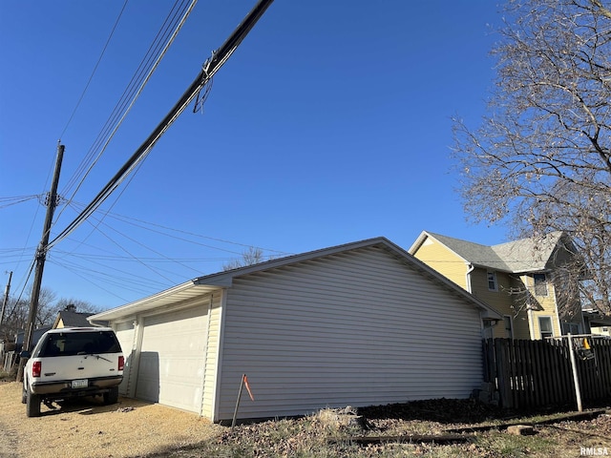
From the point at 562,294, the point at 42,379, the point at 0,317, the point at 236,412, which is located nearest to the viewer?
the point at 236,412

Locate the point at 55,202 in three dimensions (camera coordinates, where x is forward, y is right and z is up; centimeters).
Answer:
(1823, -1053, 111)

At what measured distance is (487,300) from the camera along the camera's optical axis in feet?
74.0

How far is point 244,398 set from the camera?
8867 millimetres

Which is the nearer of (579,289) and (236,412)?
(236,412)

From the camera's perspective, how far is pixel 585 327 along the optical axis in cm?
2558

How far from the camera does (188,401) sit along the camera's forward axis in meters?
9.73

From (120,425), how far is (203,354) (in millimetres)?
2022

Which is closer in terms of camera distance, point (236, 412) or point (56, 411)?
point (236, 412)

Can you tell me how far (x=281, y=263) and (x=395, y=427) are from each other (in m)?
4.06

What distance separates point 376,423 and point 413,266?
4.99m

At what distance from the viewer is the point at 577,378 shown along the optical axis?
37.2ft

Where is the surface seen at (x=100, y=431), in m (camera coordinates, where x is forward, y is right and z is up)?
(7.95, -3.76, -3.73)

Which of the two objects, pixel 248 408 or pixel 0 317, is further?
pixel 0 317

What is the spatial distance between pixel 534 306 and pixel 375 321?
1405cm

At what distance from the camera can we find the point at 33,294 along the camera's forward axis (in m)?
18.1

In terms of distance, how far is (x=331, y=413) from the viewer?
803cm

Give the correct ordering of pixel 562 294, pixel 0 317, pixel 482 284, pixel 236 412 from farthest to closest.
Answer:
pixel 0 317 → pixel 482 284 → pixel 562 294 → pixel 236 412

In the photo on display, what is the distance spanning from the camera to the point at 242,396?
349 inches

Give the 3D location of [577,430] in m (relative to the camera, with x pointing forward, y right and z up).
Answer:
(8.65, 5.43, -4.04)

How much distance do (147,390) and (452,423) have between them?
832cm

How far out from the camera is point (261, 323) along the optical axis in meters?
9.41

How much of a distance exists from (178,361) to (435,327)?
7267mm
